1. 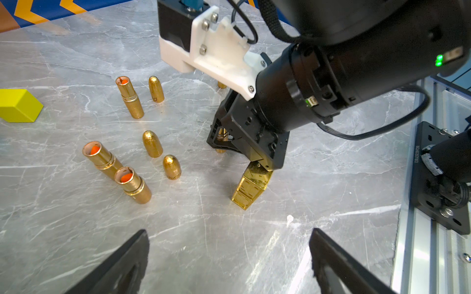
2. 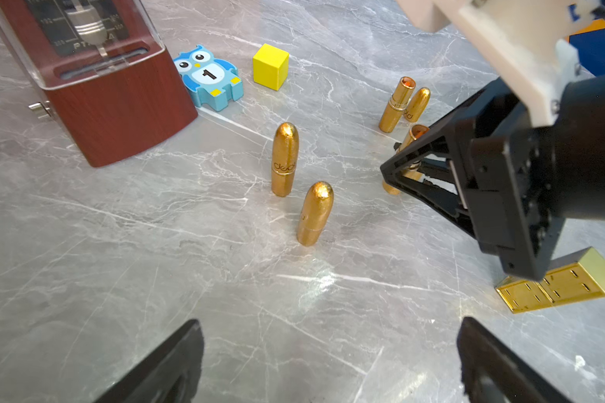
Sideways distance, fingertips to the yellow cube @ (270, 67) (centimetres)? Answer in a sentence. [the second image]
The TCP must translate sideways to align with the yellow cube @ (270, 67), by 6.5 cm to the left.
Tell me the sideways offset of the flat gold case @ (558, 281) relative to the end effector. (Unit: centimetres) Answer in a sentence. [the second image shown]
I need to move sideways to line up with the flat gold case @ (558, 281), and the move is 15.8 cm to the right.
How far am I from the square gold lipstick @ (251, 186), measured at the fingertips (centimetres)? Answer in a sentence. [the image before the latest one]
The square gold lipstick @ (251, 186) lies roughly 6.4 cm from the fingertips.
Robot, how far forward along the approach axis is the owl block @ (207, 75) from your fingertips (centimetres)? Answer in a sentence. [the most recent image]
Measured along the approach axis, the fingertips are short of the owl block @ (207, 75) by 21.6 cm.
